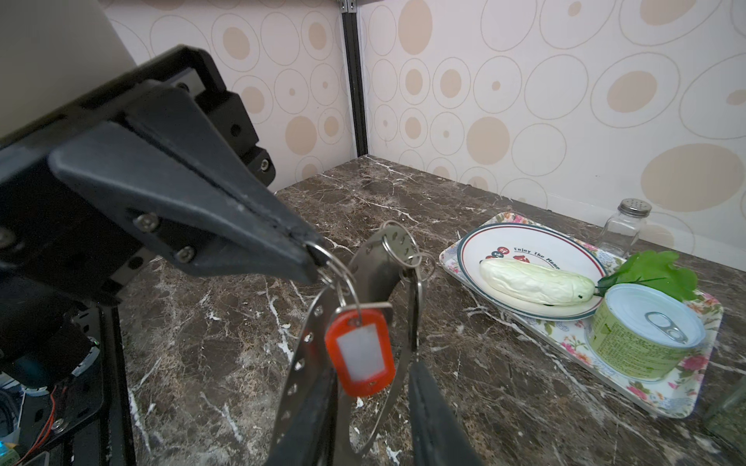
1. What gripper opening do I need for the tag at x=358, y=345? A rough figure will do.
2 cm
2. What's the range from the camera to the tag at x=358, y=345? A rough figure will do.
9 cm
